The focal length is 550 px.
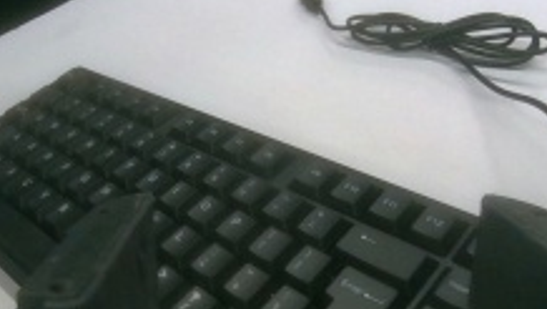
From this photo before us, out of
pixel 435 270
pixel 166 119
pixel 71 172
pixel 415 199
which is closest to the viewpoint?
pixel 435 270

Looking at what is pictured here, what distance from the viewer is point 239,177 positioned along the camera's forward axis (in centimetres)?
24.8

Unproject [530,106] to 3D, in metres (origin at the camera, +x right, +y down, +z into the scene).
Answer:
(0.132, -0.024, 0.284)

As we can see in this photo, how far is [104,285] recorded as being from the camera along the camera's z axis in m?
0.071

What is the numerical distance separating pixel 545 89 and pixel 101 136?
241mm

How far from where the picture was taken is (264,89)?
1.143 ft

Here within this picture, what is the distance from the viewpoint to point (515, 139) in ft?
0.876

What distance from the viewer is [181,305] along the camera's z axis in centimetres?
19.7

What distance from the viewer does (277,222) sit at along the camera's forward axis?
0.222 metres

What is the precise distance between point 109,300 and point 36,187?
0.224 m

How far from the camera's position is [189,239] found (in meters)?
0.222

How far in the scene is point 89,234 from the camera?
0.083 meters

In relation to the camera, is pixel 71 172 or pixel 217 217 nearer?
pixel 217 217

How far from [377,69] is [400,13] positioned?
0.166ft

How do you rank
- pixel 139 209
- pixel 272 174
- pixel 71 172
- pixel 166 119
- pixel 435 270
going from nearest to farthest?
pixel 139 209 < pixel 435 270 < pixel 272 174 < pixel 71 172 < pixel 166 119

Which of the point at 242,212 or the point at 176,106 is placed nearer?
the point at 242,212

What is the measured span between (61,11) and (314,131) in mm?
341

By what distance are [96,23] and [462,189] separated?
36.3 centimetres

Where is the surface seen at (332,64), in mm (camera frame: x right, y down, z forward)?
(38, -57, 357)

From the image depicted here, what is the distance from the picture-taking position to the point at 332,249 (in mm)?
207

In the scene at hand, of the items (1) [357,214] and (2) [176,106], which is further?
(2) [176,106]

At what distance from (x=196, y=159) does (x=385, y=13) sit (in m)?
0.184

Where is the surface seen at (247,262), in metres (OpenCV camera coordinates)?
(-0.010, 0.043, 0.213)
